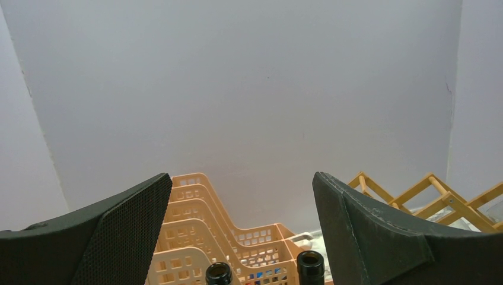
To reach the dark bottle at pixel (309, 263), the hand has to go right.
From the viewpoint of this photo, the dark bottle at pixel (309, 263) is 28.1 centimetres away.
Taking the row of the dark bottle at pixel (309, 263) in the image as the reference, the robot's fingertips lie above it.
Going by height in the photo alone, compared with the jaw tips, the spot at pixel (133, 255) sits lower.
